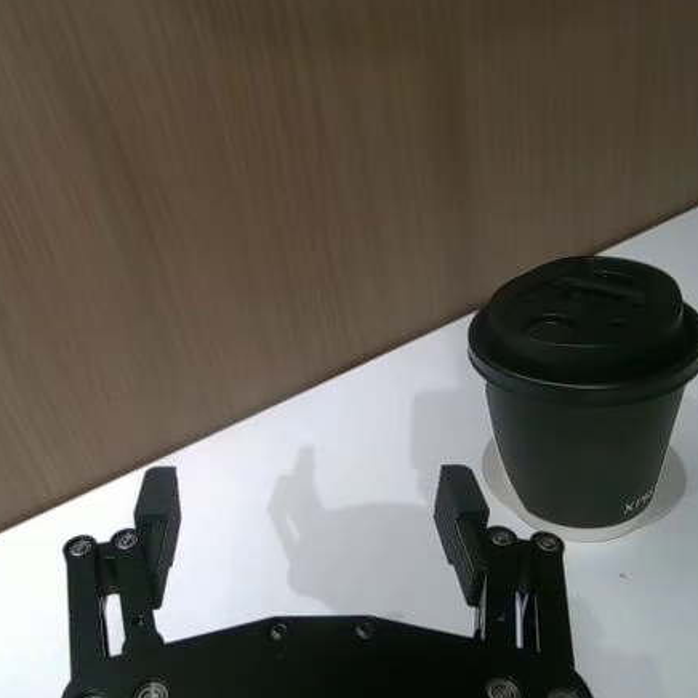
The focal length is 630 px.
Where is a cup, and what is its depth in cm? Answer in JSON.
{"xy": [593, 402], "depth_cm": 22.9}
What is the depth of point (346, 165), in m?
0.391
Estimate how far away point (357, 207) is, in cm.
40.7
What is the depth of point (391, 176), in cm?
40.9
